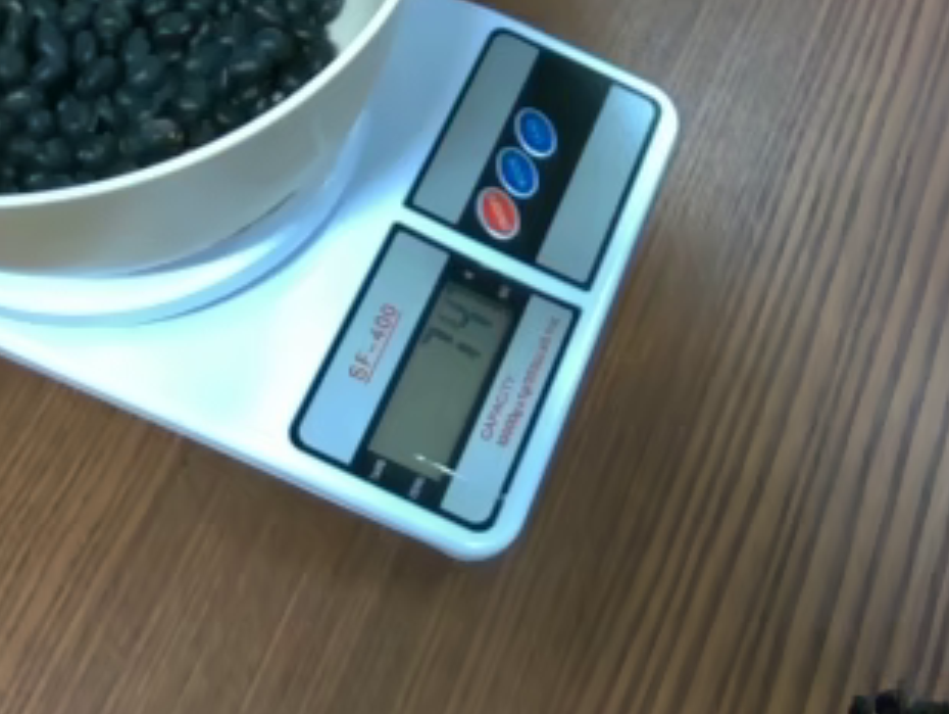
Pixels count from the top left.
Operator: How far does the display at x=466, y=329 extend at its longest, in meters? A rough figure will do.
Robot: My estimate is 0.05 meters.
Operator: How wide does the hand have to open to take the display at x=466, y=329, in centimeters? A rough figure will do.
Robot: I'd estimate 2 centimeters.
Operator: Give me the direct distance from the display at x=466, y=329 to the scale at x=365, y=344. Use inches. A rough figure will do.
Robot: Approximately 1 inch.
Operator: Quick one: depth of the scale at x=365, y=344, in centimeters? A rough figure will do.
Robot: Roughly 26 centimeters.
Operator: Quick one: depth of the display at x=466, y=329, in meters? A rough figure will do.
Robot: Depth: 0.26 meters.
